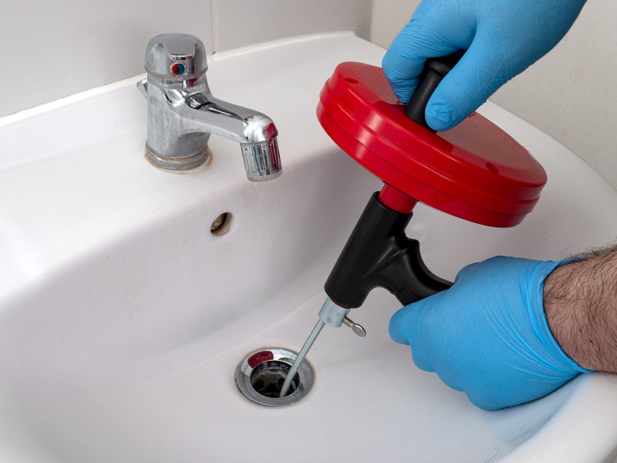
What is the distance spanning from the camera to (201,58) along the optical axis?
483mm

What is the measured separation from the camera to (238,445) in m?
0.51

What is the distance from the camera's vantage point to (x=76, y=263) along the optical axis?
0.46 meters

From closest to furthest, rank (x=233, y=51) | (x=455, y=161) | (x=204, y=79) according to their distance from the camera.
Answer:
(x=455, y=161), (x=204, y=79), (x=233, y=51)

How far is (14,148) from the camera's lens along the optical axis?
53cm

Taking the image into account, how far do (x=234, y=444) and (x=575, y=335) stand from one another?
0.91 feet

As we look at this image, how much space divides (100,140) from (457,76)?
1.04ft

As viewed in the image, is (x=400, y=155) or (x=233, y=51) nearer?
(x=400, y=155)

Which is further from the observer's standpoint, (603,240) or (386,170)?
(603,240)

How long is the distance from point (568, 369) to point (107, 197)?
366 millimetres

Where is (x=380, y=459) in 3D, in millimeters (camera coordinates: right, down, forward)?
(57, 180, 496)

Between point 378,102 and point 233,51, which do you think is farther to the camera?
point 233,51

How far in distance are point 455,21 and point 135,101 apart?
1.03ft

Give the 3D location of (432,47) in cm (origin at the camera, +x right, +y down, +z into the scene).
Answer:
(9, -13, 44)

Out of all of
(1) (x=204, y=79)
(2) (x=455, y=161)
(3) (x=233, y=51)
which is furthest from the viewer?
(3) (x=233, y=51)

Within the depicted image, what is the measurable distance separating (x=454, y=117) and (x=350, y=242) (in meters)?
0.13

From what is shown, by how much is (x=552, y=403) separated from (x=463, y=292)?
0.33ft

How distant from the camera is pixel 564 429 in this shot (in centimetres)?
37

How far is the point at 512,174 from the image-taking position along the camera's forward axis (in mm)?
455

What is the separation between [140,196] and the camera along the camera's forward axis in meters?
0.52

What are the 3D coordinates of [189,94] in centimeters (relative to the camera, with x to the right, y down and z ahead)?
(-9, -11, 49)

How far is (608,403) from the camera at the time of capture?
0.39 metres

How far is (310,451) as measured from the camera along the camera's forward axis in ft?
1.69
